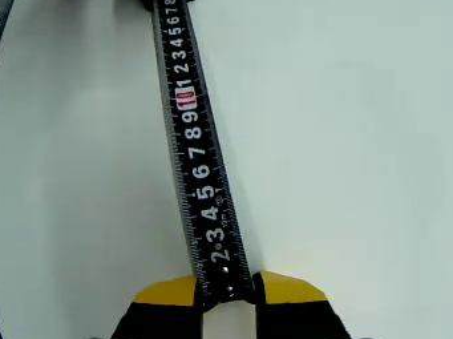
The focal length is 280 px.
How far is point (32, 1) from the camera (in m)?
0.207
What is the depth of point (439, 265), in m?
0.118
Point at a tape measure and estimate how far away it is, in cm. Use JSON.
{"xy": [206, 205], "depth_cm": 12.2}
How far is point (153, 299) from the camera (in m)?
0.082
